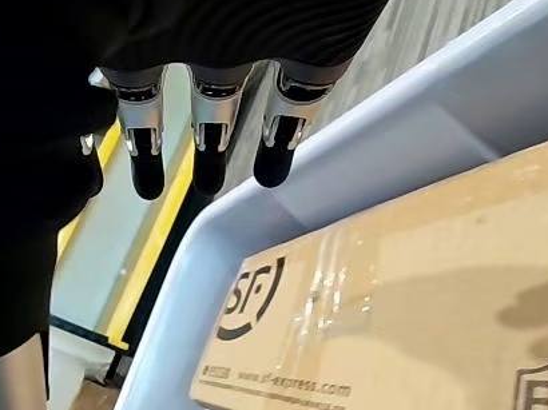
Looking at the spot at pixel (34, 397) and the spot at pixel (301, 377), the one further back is the spot at pixel (301, 377).
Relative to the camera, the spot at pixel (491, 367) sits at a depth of 14.5 cm.
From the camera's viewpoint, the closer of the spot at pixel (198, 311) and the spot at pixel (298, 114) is the spot at pixel (298, 114).
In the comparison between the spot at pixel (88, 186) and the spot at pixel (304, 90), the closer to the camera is the spot at pixel (88, 186).
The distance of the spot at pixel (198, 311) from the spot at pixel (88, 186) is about 29.4 cm.
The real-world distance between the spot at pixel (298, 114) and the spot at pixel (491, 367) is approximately 10.3 cm.
